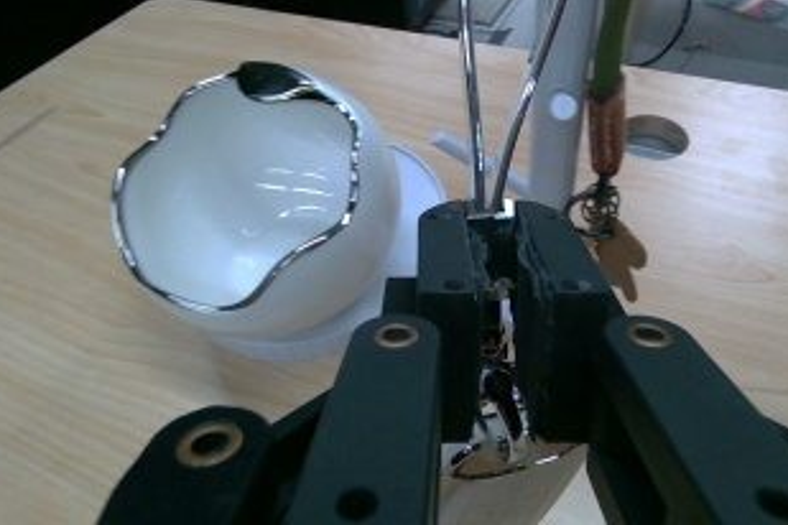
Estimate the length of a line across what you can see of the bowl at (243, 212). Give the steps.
True span ≈ 11.8 cm
Edge pixels: (178, 308), (358, 103)
Span in pixels = sqrt((358 - 178)^2 + (308 - 103)^2) = 273 px
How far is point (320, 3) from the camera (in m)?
1.644
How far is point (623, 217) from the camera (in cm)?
33.7
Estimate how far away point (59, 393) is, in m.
0.286
